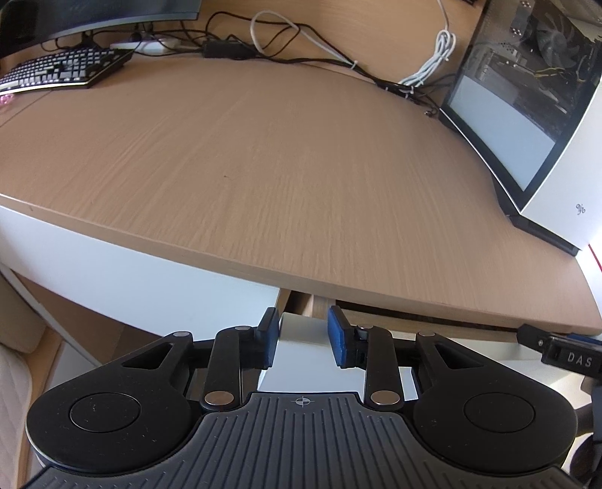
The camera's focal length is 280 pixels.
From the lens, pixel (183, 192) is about 182 mm away.
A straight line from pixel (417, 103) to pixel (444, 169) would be 325 mm long.
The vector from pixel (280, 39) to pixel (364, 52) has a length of 183 mm.
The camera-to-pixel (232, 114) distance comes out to 277 mm.
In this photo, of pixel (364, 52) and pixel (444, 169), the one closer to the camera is pixel (444, 169).
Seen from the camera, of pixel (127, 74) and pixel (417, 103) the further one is pixel (417, 103).
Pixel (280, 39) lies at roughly 482 mm from the camera.
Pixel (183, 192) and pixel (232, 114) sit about 143 mm from each other.
